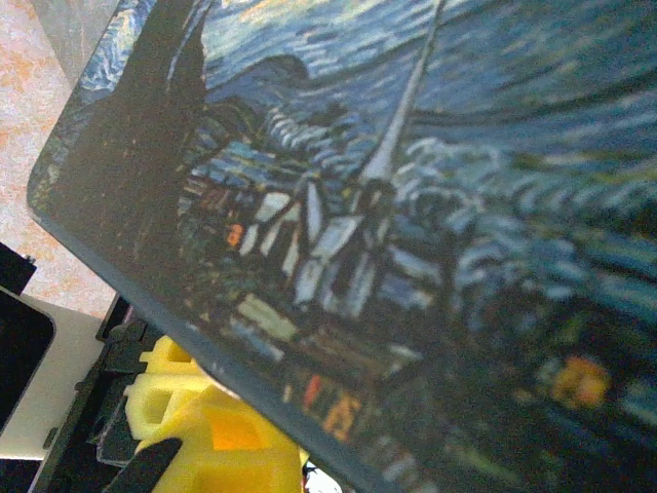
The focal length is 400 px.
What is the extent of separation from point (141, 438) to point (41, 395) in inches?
1.80

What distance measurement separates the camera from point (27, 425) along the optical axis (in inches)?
5.27

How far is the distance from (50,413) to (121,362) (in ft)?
0.10

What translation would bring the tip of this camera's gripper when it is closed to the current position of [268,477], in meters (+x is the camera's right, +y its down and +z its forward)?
(-0.010, -0.001, -0.035)

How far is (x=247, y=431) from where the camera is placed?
0.07 metres

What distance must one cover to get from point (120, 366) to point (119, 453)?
3.0 centimetres

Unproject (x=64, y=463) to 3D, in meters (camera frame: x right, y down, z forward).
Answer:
(-0.085, 0.070, 0.126)

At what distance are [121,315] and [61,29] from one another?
39.3 cm

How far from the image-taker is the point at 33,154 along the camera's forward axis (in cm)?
52.7

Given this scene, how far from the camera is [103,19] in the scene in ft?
1.10

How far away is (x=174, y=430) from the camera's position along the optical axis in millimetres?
67

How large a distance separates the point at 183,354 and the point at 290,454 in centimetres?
8.4

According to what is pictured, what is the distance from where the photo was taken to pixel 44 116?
0.53 meters

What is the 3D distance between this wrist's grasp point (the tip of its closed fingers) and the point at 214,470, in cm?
4.1

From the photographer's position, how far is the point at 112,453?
0.12m

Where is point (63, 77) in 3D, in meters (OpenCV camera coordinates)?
(-0.364, -0.224, 0.536)

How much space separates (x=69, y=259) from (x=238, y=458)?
633 millimetres

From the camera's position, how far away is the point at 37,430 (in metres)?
0.14

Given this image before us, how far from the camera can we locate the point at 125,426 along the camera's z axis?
122 mm

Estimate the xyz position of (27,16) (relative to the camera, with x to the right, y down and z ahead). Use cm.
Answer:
(-38.5, -28.5, 50.3)
